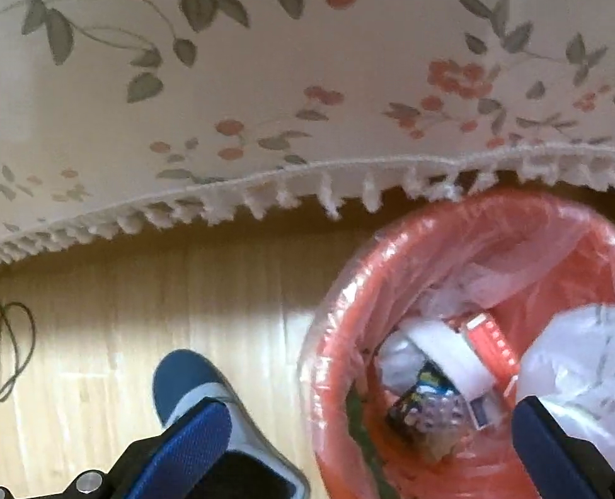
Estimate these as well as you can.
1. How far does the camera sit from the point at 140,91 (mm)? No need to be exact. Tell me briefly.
The depth is 127 mm.
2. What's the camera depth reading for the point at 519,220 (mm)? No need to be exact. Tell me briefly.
The depth is 248 mm.
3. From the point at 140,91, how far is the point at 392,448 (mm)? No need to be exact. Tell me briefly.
Just about 431 mm.
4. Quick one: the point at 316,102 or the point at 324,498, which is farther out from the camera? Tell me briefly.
The point at 324,498, it's more distant.
